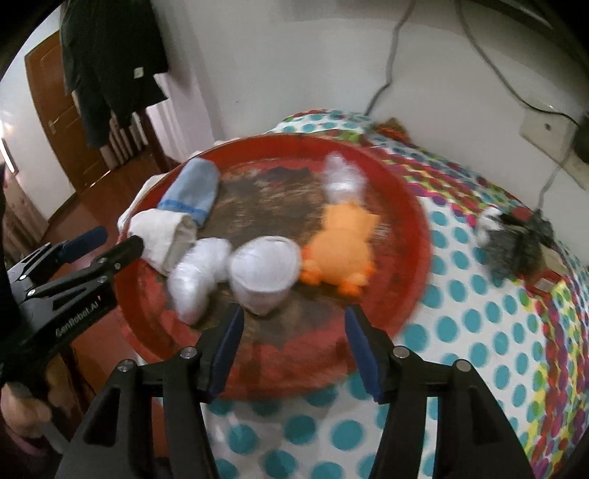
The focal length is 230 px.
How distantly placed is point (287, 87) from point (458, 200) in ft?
1.316

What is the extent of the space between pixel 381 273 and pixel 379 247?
0.098ft

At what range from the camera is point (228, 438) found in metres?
0.119

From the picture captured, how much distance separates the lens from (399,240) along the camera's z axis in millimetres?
213

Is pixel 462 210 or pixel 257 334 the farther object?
pixel 462 210

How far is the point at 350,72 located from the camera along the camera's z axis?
309 millimetres

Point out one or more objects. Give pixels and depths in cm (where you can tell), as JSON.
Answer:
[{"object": "dotted bedspread", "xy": [475, 332], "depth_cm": 15.4}, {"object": "red tray", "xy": [416, 236]}, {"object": "rolled white sock", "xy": [264, 271]}]

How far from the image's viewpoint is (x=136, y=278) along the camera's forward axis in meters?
0.208

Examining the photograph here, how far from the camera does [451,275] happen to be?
7.65 inches

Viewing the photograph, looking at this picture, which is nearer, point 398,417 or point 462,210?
point 398,417

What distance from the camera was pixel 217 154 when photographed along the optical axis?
312 millimetres

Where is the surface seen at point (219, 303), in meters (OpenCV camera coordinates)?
(-0.067, 0.048, 0.191)

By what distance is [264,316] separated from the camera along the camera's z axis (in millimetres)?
181

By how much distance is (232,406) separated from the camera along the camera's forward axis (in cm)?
13.6

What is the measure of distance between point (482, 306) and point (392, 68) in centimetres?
37.3

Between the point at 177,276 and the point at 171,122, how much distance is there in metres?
0.871

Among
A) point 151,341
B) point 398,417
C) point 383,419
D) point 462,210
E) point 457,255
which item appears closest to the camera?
point 398,417

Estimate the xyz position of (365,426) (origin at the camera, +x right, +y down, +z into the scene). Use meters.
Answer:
(0.051, 0.128, 0.122)
